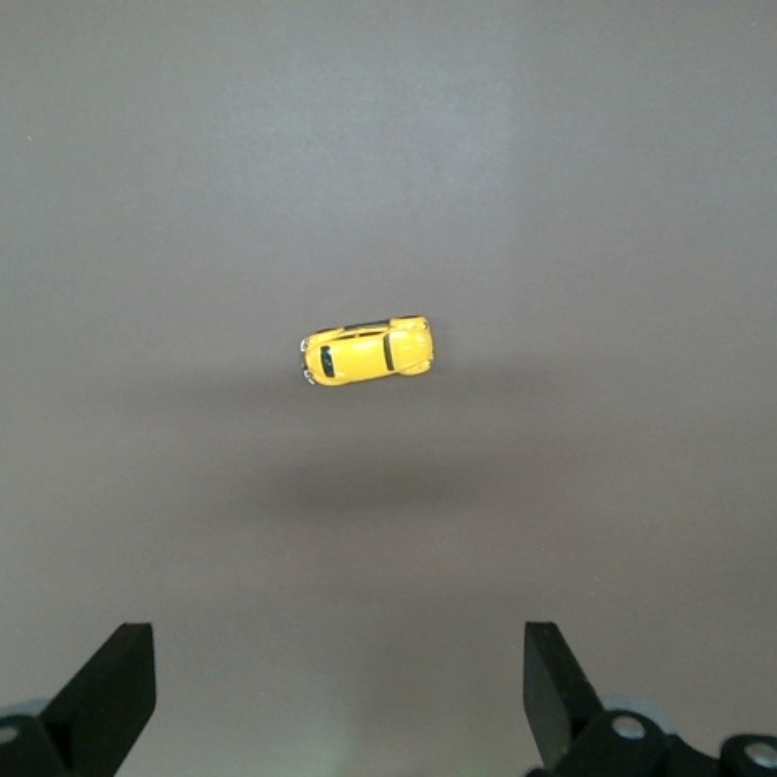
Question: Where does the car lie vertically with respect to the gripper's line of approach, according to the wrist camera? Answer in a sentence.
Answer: That's 6.7 centimeters up, gripper frame.

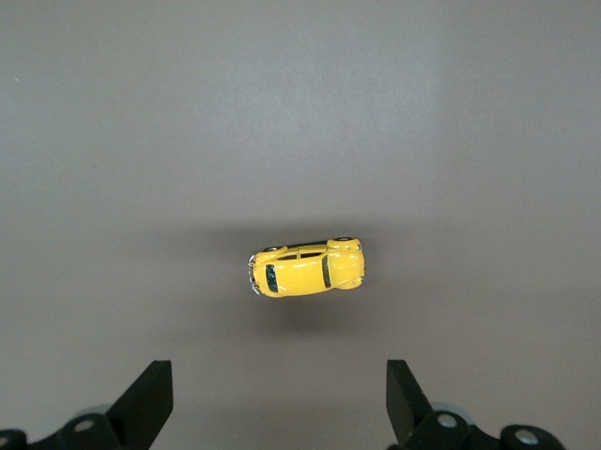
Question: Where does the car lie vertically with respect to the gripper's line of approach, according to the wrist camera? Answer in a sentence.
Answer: That's 1.4 centimeters up, gripper frame.

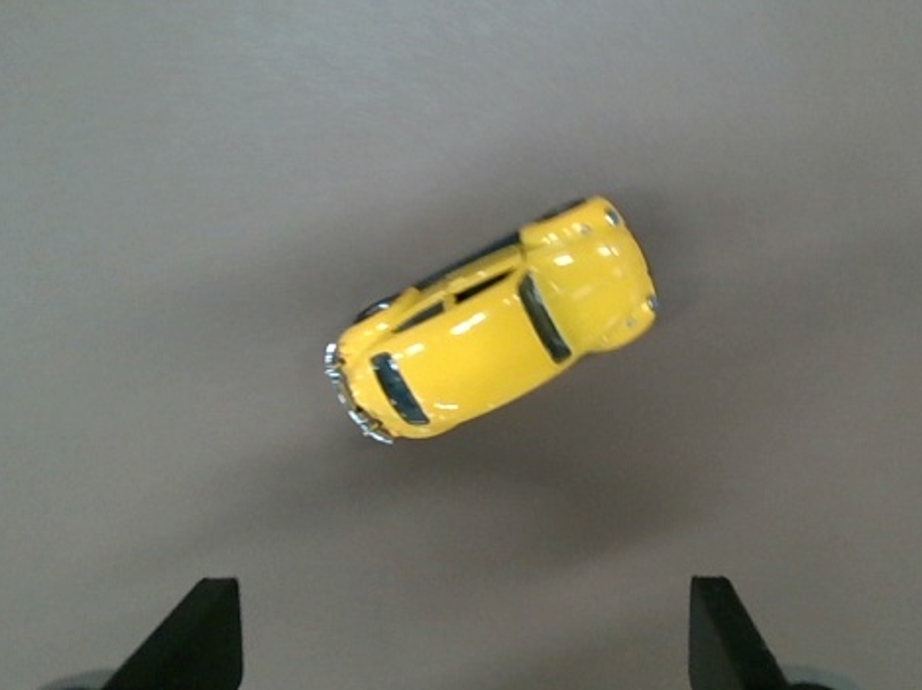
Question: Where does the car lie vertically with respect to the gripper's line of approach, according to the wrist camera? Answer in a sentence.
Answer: That's 5.2 centimeters up, gripper frame.

